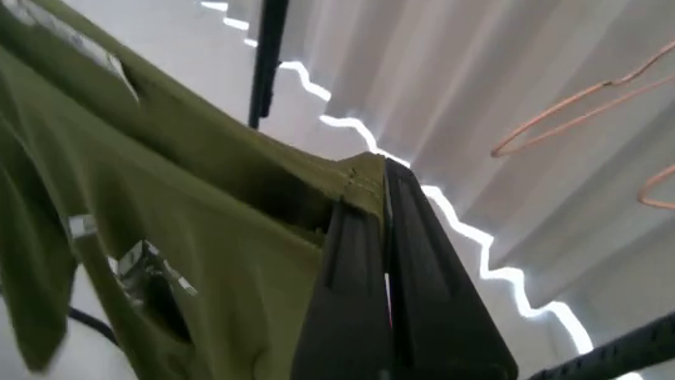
Input: How far apart, point to point, are the point at 125,4 and the point at 477,208, in feet?
Output: 5.5
Input: In terms of distance to the camera, which is greater: the point at 665,281 or the point at 125,4?
Output: point at 125,4
Input: Which of the point at 573,261 and the point at 671,152 is the camera farther from?
Output: point at 573,261
